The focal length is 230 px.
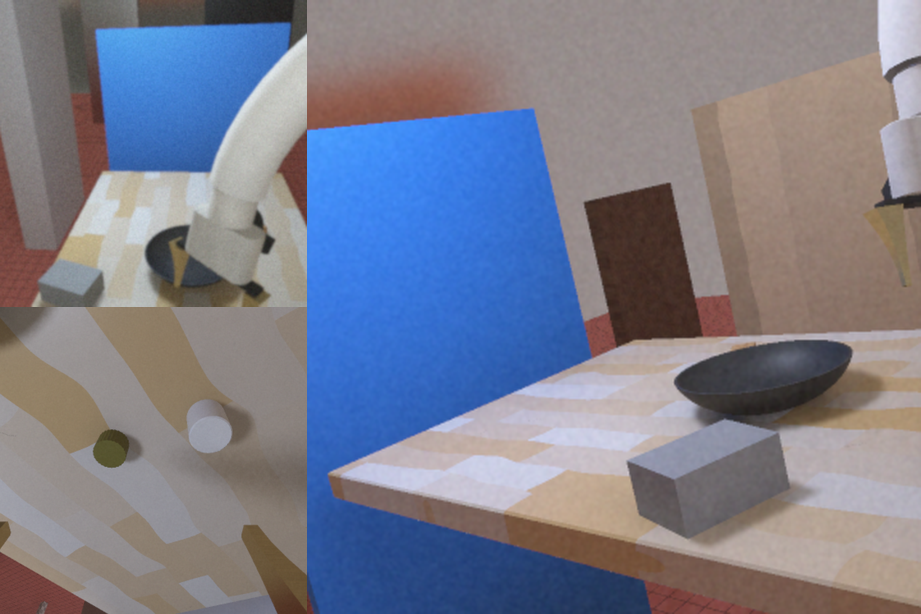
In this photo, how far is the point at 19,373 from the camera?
155mm

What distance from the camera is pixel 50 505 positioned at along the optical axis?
0.23 meters

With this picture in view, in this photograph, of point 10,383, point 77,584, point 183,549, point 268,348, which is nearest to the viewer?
point 268,348

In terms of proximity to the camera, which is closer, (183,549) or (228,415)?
(228,415)

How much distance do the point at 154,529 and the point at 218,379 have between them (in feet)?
0.54

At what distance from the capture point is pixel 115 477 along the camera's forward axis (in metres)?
0.21

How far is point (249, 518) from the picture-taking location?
8.84 inches

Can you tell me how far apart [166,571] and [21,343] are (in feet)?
0.93

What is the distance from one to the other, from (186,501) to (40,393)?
0.15 metres

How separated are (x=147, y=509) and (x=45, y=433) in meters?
0.12

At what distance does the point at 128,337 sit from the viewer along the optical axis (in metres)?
0.14

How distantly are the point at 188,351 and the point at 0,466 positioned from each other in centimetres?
19.1

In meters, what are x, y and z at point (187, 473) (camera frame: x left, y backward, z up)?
(-0.029, -0.197, -0.011)

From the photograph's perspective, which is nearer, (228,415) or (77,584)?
(228,415)

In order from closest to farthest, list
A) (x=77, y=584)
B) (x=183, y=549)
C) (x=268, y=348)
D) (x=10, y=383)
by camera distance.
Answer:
(x=268, y=348) < (x=10, y=383) < (x=183, y=549) < (x=77, y=584)

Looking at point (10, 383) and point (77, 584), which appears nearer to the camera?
point (10, 383)

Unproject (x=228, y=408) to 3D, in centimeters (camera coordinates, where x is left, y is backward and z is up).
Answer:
(-5.2, -16.2, 3.6)

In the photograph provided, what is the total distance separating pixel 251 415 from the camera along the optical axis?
0.536 ft

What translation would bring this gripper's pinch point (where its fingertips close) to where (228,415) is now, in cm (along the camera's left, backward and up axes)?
(-6.4, -7.5, 5.9)

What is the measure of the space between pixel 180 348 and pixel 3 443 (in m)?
0.16

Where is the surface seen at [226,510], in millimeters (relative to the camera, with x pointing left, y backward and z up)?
(-70, -220, -48)

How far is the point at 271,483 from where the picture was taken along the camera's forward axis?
19.8cm

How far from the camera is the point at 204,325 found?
13.3cm

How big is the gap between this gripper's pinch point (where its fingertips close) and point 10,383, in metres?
0.14

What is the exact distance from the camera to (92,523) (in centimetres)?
24.7

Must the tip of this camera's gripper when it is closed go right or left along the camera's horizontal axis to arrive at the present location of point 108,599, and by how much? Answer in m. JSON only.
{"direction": "left", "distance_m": 0.060}

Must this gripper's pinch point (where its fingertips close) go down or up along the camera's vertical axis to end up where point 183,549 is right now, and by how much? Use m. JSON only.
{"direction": "down", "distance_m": 0.075}
